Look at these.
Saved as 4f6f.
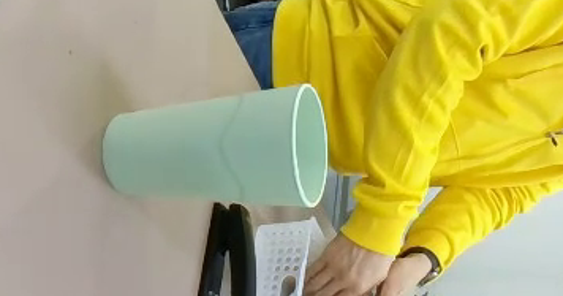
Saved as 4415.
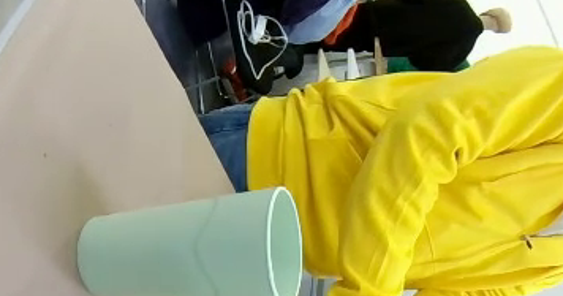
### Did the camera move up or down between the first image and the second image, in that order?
up

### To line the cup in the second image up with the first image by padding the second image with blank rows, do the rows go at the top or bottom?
bottom

